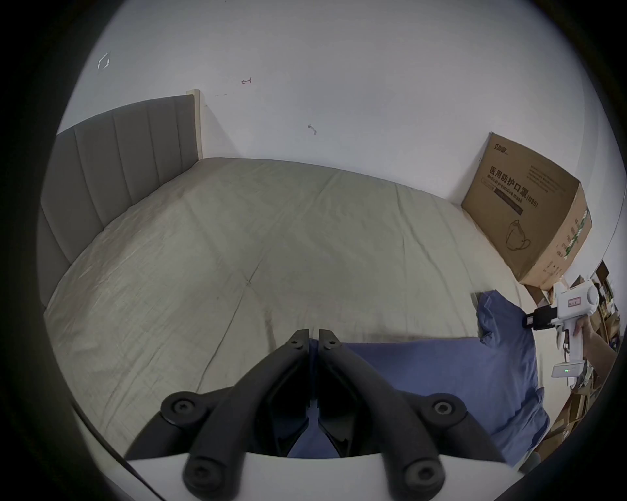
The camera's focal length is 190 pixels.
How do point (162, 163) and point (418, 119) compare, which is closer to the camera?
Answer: Point (162, 163)
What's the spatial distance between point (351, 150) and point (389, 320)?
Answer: 0.761 m
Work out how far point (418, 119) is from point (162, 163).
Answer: 1.108 m
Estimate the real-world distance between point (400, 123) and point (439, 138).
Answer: 0.215 m
